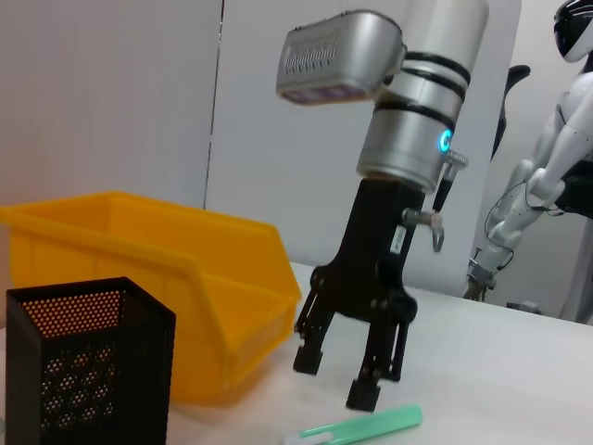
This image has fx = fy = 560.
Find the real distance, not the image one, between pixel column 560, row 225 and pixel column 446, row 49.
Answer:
distance from pixel column 560, row 225 to pixel column 446, row 49 is roughly 211 cm
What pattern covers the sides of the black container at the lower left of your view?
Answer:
A grid of small holes
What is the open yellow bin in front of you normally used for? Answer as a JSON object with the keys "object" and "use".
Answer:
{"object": "yellow bin", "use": "storing or sorting items"}
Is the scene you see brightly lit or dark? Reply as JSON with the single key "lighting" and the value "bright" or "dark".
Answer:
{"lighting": "bright"}
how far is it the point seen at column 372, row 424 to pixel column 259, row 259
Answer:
A string stretched from the point seen at column 372, row 424 to pixel column 259, row 259 would measure 17 cm.
